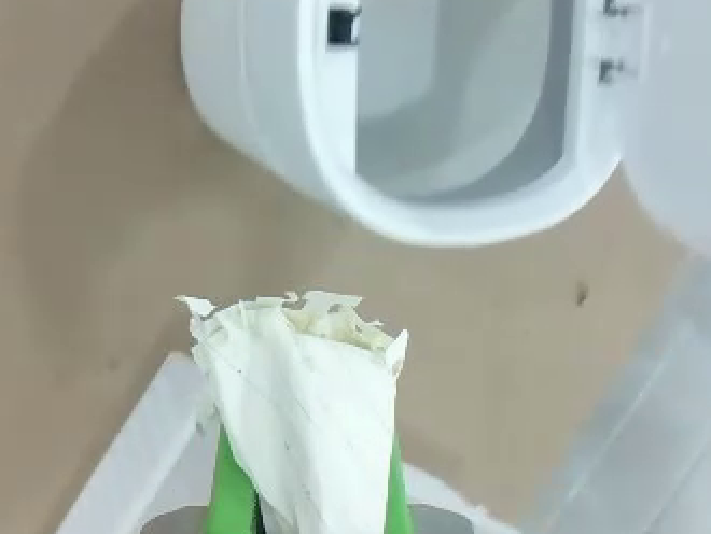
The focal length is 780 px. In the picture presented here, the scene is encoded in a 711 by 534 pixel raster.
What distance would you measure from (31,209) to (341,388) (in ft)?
0.789

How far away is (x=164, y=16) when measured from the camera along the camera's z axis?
0.311 m

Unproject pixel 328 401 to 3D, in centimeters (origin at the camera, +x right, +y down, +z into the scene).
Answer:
(-0.4, 2.0, 11.5)

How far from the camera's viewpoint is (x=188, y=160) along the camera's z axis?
13.24 inches

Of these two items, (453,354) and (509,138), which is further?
(453,354)

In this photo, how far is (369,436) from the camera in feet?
0.379

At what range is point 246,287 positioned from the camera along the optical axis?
0.367 meters

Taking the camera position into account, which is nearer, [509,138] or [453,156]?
[509,138]

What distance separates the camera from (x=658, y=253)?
0.492 metres

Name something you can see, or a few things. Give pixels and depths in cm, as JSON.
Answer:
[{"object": "open bin", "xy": [263, 33], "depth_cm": 22.2}]

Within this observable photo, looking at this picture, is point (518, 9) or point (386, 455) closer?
point (386, 455)

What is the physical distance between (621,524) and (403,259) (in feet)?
4.019

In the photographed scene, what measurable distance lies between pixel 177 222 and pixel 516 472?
0.284 meters

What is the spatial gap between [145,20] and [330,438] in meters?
0.248

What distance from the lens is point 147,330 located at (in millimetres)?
352

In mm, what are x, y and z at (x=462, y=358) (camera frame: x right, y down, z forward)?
(61, 52, 441)

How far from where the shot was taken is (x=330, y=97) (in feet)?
0.714

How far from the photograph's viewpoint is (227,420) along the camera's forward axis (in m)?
0.120
